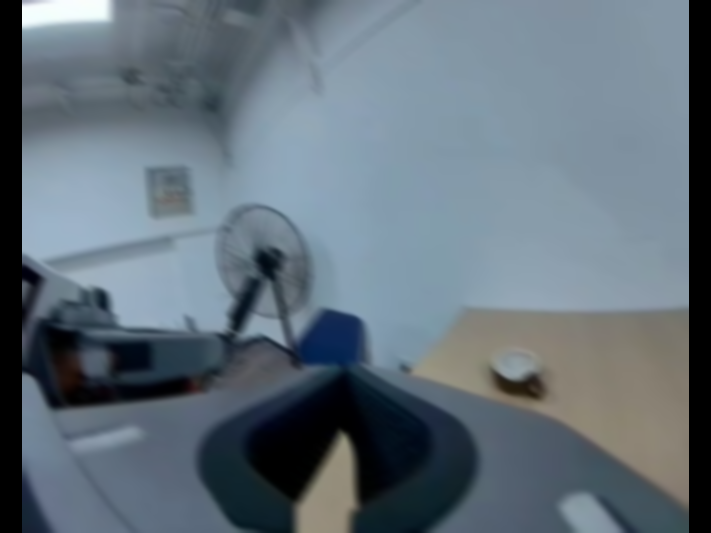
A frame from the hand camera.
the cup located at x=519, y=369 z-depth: 0.41 m
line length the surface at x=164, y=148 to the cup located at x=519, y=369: 3.36 m
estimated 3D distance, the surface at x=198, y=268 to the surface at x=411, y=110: 2.67 m
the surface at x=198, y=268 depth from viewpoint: 2.35 m
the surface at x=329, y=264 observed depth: 1.45 m
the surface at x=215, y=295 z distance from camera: 2.48 m
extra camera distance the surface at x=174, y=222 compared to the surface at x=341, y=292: 0.68 m
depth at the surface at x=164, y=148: 1.93 m
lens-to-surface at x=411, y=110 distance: 0.85 m
